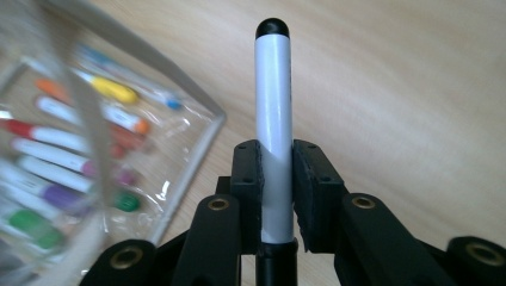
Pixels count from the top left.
Operator: Is the white marker at pixel column 272, row 37 more than 0.03 m in width?
Robot: no
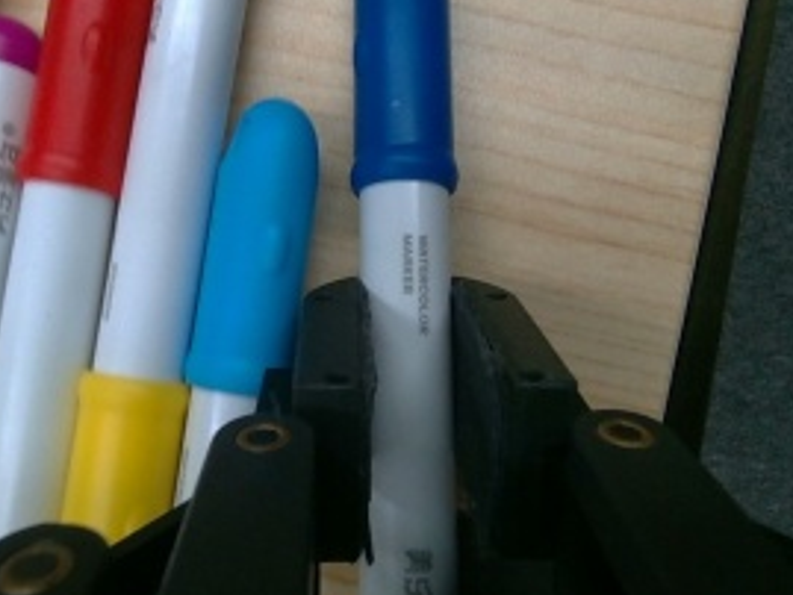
Operator: Is the blue cap at pixel column 269, row 166 more than 0.03 m in width?
Robot: no
